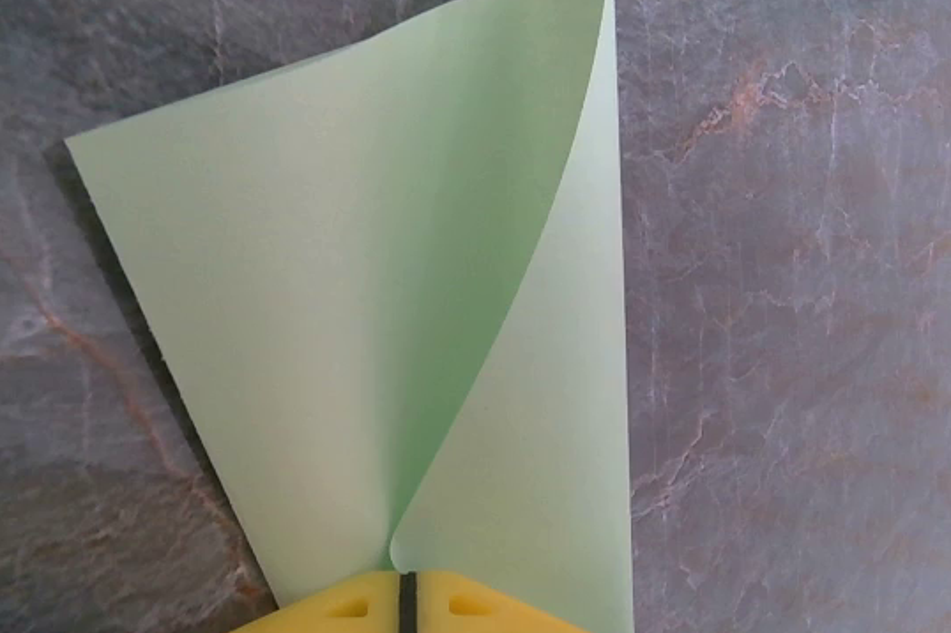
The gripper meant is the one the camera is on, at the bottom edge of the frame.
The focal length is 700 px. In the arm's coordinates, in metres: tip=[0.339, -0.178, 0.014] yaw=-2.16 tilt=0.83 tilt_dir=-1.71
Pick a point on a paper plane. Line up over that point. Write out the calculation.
Paper plane: at (372, 278)
Where the gripper would land: (387, 598)
Gap right in the picture ≈ -0.003 m
Gap up in the picture ≈ 0.045 m
Picture right, in the arm's axes = (cos(yaw), sin(yaw)) = (cos(-2.16), sin(-2.16)) = (-0.556, -0.831)
Picture up, in the arm's axes = (-sin(yaw), cos(yaw)) = (0.831, -0.556)
Move = gap right × picture right + gap up × picture up = -0.003 × (-0.556, -0.831) + 0.045 × (0.831, -0.556) = (0.039, -0.023) m
New position = tip + move = (0.339, -0.178) + (0.039, -0.023) = (0.378, -0.201) m
Length of the move = √(0.039² + (-0.023)²) = 0.045 m
Already lined up (within 0.02 m)? 0.045 ≥ 0.02, so no
